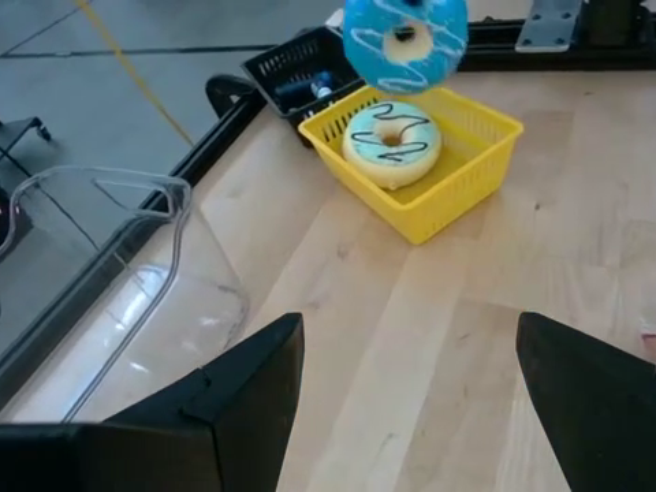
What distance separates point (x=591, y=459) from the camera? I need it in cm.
7.3 cm
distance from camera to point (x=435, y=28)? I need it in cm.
26.9 cm
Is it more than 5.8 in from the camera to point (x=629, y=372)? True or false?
false
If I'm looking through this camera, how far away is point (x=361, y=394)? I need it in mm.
270 mm
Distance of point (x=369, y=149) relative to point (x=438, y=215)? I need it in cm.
7.9 cm
